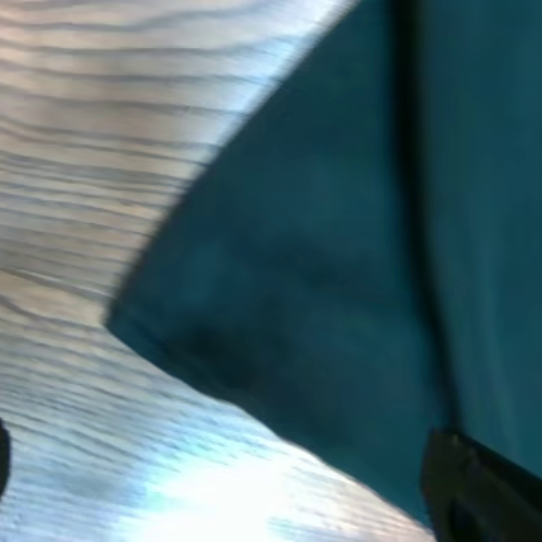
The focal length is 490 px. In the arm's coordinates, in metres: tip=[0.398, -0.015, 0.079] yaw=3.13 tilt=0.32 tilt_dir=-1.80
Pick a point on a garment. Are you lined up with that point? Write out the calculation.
Garment: pixel (416, 271)
Spot straight below the gripper: (200, 332)
Error right in the picture ≈ 0.079 m
Error up in the picture ≈ 0.022 m
Picture right, in the arm's axes = (cos(yaw), sin(yaw)) = (cos(3.13), sin(3.13)) = (-1.000, 0.012)
Picture up, in the arm's axes = (-sin(yaw), cos(yaw)) = (-0.012, -1.000)
Move = error right × picture right + error up × picture up = 0.079 × (-1.000, 0.012) + 0.022 × (-0.012, -1.000) = (-0.079, -0.021) m
Goal = tip + move = (0.398, -0.015) + (-0.079, -0.021) = (0.319, -0.036) m
Length of the move = √((-0.079)² + (-0.021)²) = 0.082 m
Lined up (within 0.02 m)? 0.082 ≥ 0.02, so no
